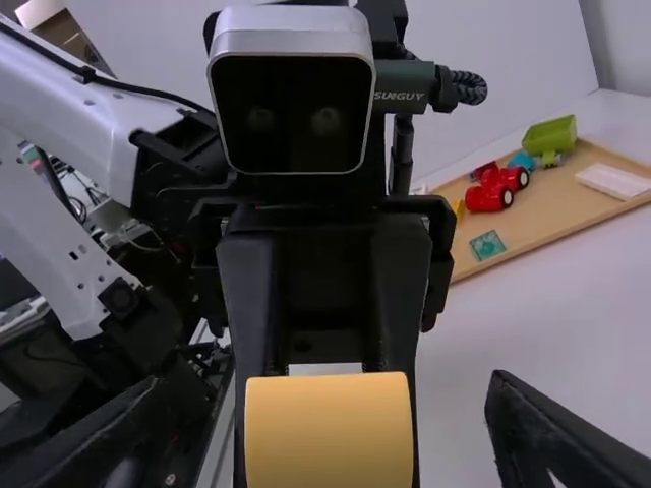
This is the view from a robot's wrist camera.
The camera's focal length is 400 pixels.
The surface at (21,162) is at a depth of 32.4 centimetres.
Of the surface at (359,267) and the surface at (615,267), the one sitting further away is the surface at (615,267).
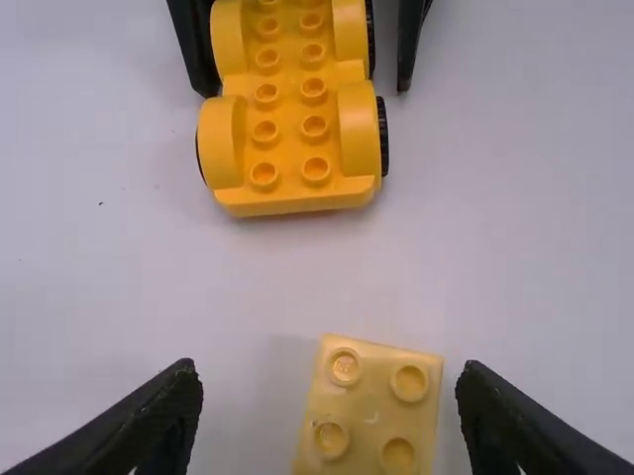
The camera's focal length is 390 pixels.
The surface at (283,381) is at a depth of 11.8 centimetres.
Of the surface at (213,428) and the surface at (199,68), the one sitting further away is the surface at (199,68).
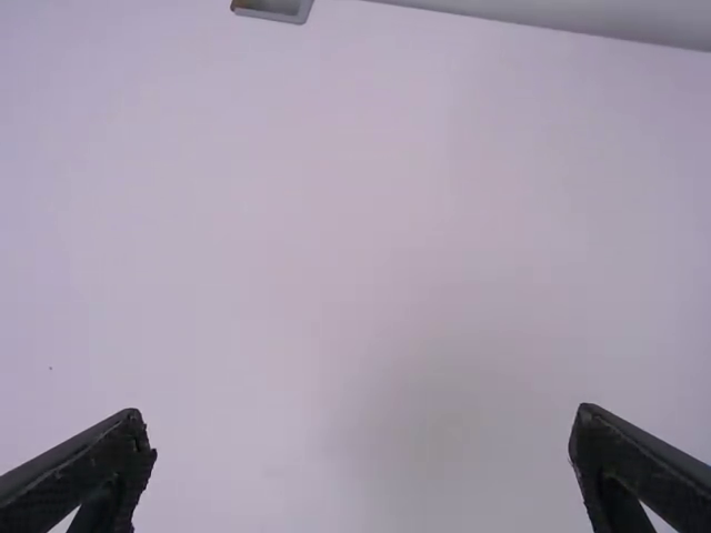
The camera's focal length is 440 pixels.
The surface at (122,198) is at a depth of 30.7 centimetres.
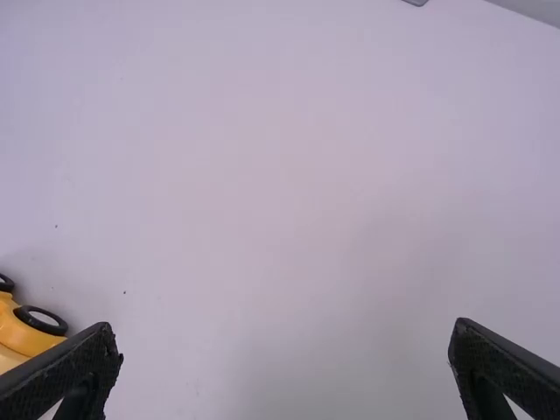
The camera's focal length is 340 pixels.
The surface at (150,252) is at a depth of 20.8 centimetres.
